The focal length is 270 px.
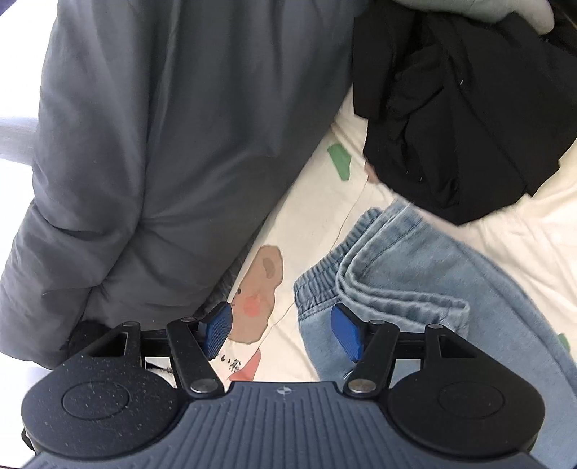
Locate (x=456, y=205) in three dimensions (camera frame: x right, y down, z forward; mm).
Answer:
(162, -40, 224)

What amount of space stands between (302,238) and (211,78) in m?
0.229

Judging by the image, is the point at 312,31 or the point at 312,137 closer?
the point at 312,31

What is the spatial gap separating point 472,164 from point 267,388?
0.248m

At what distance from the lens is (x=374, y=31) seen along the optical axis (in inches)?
7.94

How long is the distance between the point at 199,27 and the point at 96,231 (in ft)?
0.918

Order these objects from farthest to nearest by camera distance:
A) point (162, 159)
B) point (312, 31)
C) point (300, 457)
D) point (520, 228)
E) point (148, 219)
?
1. point (148, 219)
2. point (162, 159)
3. point (312, 31)
4. point (520, 228)
5. point (300, 457)

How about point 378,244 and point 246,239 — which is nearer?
point 378,244

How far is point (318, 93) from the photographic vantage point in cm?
27.6

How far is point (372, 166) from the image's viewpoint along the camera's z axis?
29.8 cm

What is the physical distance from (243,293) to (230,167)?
210 mm

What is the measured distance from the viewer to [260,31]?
0.696 feet

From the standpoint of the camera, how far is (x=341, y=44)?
0.748ft

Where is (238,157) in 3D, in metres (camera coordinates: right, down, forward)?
(-0.059, -0.103, 0.298)

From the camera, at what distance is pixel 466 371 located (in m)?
0.054

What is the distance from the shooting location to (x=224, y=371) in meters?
0.437

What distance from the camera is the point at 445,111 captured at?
0.657ft

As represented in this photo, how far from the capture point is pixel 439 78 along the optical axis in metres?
0.189

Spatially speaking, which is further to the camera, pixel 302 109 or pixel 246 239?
pixel 246 239

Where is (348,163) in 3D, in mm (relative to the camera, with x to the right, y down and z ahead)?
(74, -104, 320)

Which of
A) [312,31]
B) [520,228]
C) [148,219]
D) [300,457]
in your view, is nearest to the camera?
[300,457]

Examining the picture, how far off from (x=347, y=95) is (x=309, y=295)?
24.2 cm

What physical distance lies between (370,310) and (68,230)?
1.266 ft
